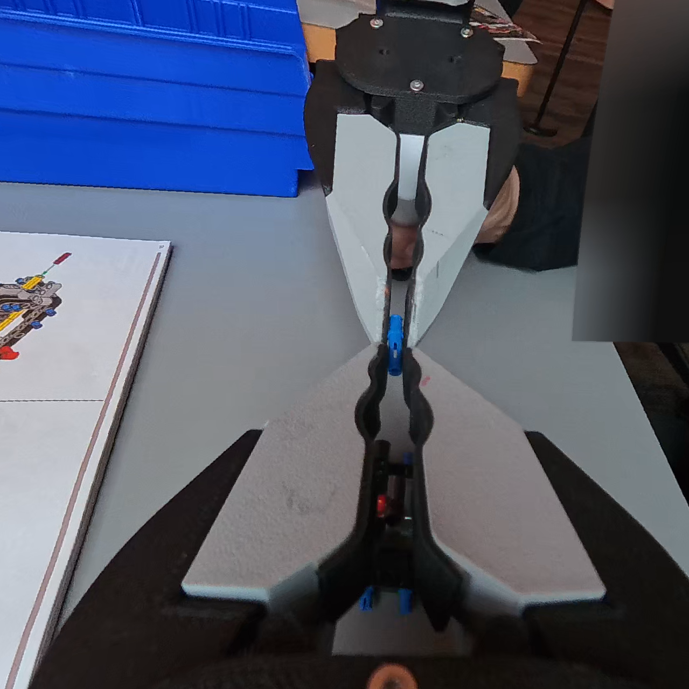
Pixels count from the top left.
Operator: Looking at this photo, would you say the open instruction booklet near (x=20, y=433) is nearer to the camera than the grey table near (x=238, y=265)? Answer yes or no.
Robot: yes
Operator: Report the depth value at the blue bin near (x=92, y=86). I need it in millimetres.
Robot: Approximately 309 mm.
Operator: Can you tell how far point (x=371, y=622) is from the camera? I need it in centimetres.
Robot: The depth is 16.0 cm.
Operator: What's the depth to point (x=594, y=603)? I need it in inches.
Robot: Depth: 2.2 in.
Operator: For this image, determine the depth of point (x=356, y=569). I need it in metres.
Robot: It's roughly 0.068 m from the lens.
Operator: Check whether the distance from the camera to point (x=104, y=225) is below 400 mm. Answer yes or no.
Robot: yes
